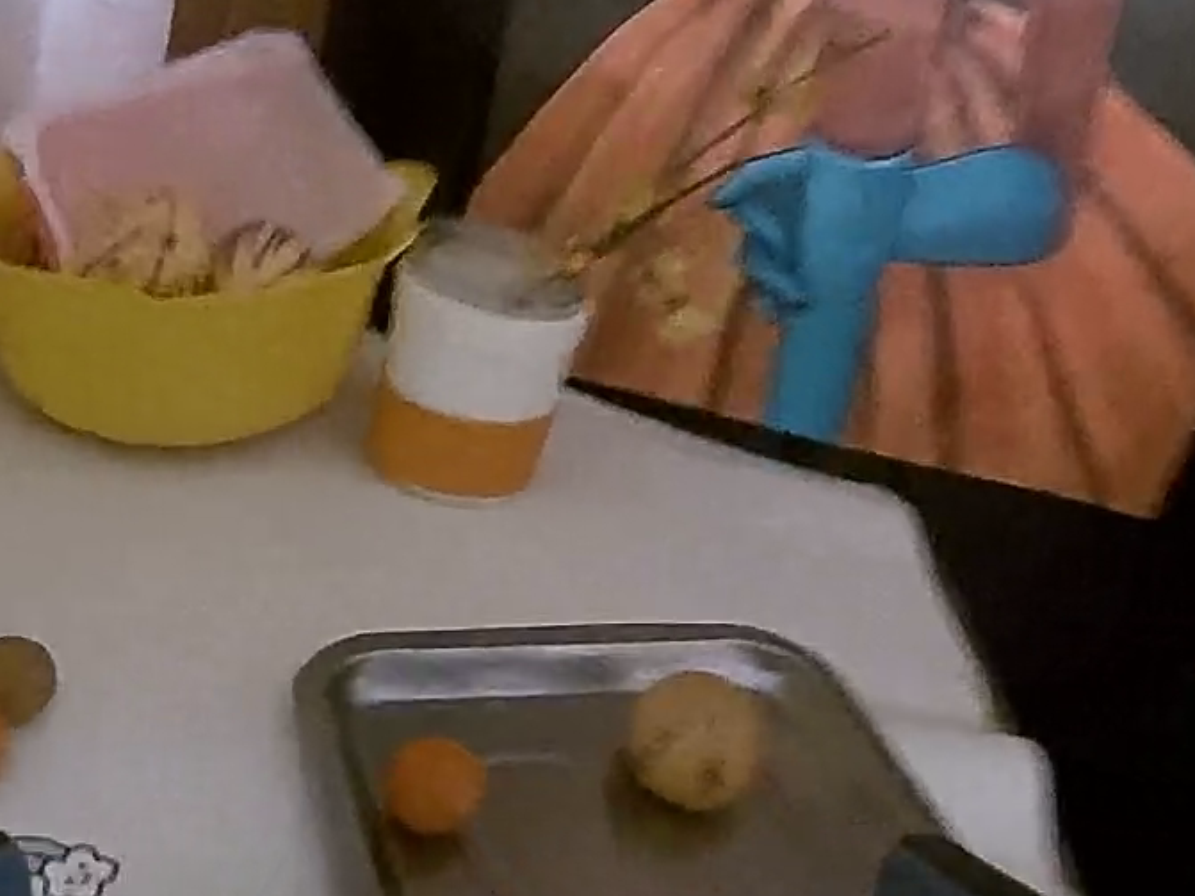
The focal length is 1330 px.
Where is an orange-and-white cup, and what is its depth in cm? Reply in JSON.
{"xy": [471, 385], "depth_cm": 54.8}
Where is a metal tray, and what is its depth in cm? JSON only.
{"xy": [853, 804], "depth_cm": 43.9}
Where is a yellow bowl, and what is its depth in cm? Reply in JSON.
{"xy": [177, 341], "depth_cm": 49.4}
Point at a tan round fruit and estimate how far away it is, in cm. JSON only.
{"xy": [693, 741], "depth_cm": 41.4}
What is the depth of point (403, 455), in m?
0.57
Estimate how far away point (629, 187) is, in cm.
87.1
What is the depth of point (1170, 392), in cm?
91.5
